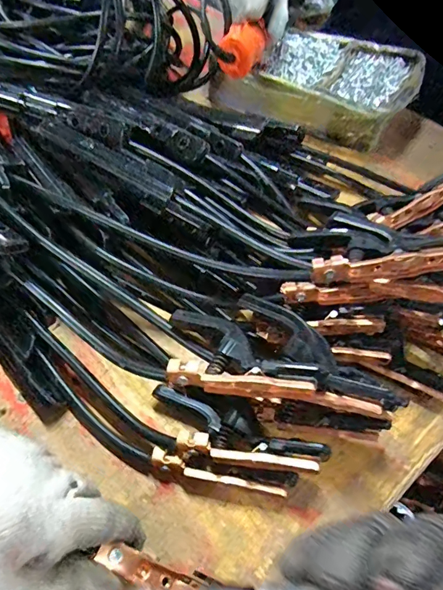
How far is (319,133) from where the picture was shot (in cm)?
54.7

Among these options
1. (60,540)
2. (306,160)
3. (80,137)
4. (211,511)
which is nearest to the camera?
(60,540)

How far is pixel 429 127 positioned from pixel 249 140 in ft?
0.87

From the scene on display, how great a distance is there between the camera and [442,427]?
0.33 m

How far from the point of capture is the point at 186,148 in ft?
1.31

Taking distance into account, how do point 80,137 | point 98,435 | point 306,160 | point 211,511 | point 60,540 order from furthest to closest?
point 306,160 → point 80,137 → point 98,435 → point 211,511 → point 60,540

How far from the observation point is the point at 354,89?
1.768ft

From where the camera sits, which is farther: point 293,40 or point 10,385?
point 293,40

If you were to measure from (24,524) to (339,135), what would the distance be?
511 mm

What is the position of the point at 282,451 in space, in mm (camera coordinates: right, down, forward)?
(39, 101, 276)

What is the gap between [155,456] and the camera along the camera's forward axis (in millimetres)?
296

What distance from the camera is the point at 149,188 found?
0.36m

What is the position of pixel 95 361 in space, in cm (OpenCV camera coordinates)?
(-10.5, 5.6, 35.7)

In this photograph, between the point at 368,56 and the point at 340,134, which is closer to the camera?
the point at 340,134

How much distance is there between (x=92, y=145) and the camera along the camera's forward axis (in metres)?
0.38

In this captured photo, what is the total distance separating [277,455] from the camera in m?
0.28

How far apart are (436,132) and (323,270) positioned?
0.39 metres

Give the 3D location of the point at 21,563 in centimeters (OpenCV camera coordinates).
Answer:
(-9.4, 12.7, 20.2)

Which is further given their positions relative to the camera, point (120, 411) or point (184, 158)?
point (184, 158)

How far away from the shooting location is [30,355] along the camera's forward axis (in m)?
0.33

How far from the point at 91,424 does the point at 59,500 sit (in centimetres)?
11.8

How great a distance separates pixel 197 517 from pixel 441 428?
0.20 meters

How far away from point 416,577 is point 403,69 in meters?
0.61
